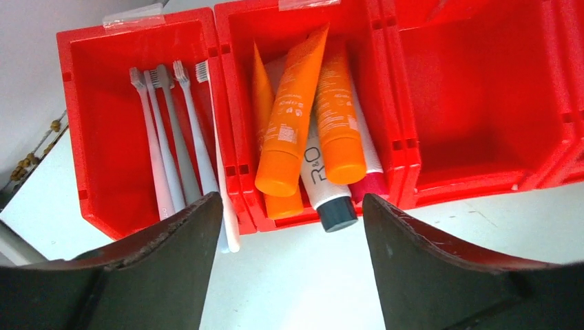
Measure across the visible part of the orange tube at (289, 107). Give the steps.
Physical size ~ 2.6 cm
Opposite edges: (274, 105), (309, 111)
Apparent size = sqrt((309 - 274)**2 + (111 - 105)**2) = 36 px
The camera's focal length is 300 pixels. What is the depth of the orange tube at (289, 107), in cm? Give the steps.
Distance from the camera = focal length * physical size / apparent size = 300 * 2.6 / 36 = 21.7 cm
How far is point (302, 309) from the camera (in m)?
0.290
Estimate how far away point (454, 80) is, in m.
0.285
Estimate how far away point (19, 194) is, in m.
0.300
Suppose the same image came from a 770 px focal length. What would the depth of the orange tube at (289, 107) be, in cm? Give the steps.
Distance from the camera = focal length * physical size / apparent size = 770 * 2.6 / 36 = 55.6 cm
